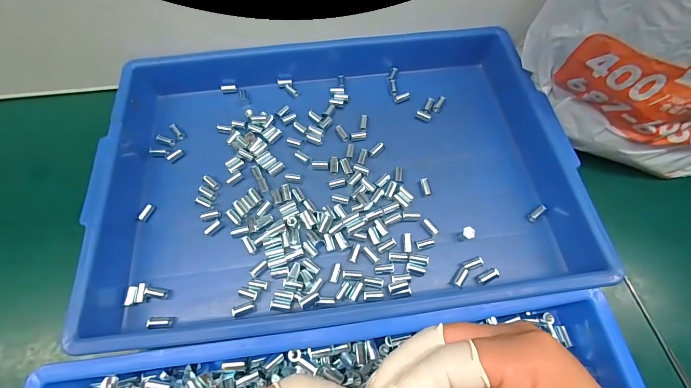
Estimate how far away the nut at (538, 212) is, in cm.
29.4
